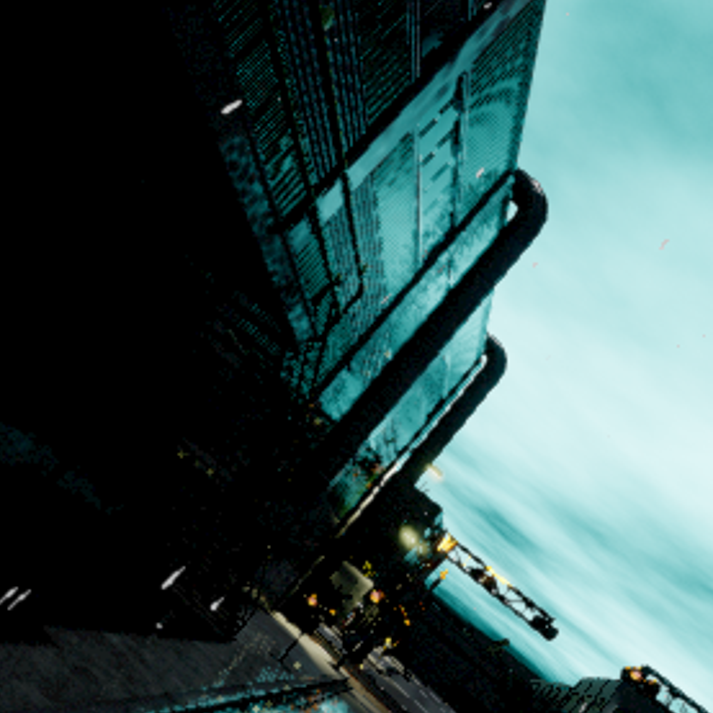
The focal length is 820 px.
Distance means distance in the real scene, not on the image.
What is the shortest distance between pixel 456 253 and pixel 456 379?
44.8ft

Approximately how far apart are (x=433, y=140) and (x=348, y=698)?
72.9 feet

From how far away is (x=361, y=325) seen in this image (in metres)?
22.2

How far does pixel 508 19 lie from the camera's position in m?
17.1

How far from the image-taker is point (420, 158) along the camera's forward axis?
60.5ft

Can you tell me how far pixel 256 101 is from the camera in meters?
12.1

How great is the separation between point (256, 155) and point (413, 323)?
19.3 metres

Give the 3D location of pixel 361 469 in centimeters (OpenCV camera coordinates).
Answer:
(23, 462, 3351)

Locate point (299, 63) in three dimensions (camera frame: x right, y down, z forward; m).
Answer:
(-0.83, -4.36, 12.44)

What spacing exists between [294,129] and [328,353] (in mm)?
14383

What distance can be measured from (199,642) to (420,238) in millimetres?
11391

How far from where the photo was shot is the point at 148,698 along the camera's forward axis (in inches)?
416

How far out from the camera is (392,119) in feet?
51.3

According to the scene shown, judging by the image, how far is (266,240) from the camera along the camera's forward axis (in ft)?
27.2

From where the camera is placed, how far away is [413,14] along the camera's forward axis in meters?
14.3

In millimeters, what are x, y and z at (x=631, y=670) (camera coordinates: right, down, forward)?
(11831, 13437, 34680)

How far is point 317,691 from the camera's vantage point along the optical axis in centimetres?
2594
